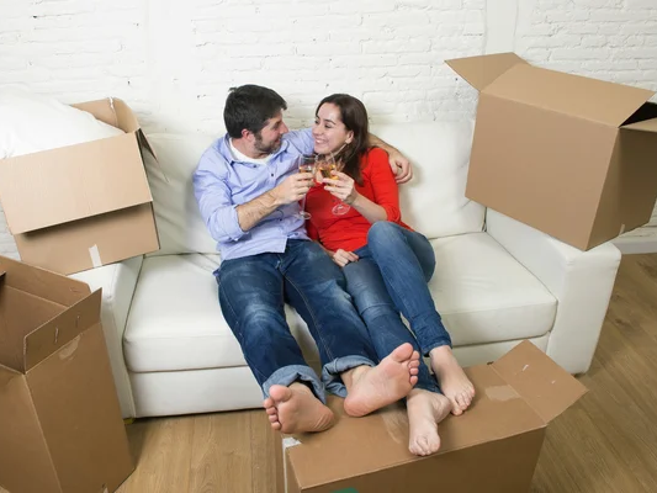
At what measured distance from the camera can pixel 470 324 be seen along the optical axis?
6.40 ft

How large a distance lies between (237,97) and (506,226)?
106cm

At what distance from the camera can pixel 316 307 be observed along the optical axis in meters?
1.80

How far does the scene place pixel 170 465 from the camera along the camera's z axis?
1833 mm

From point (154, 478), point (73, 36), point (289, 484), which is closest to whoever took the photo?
point (289, 484)

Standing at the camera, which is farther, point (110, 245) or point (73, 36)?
point (73, 36)

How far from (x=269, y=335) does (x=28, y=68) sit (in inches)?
53.7

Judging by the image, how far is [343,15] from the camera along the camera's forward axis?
90.3 inches

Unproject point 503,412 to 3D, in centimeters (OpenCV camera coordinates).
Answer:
(42, 40, 151)

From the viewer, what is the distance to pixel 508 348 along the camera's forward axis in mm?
2059

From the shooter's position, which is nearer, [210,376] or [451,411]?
[451,411]

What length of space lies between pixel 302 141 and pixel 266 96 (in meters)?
0.24

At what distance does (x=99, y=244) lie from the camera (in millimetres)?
1796

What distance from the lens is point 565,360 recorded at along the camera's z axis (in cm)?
213

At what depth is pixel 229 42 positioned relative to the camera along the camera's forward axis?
7.40 feet

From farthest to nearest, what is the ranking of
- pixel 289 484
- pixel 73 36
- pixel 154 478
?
1. pixel 73 36
2. pixel 154 478
3. pixel 289 484

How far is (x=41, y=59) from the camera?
218 cm

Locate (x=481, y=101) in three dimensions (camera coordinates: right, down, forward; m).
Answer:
(0.50, -0.48, 2.08)

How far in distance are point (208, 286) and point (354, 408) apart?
2.49ft

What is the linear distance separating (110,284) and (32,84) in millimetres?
932

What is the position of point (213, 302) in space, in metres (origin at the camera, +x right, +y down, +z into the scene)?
(-0.35, 0.17, 1.92)

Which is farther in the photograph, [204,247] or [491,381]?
[204,247]

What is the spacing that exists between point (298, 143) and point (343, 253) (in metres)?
0.40
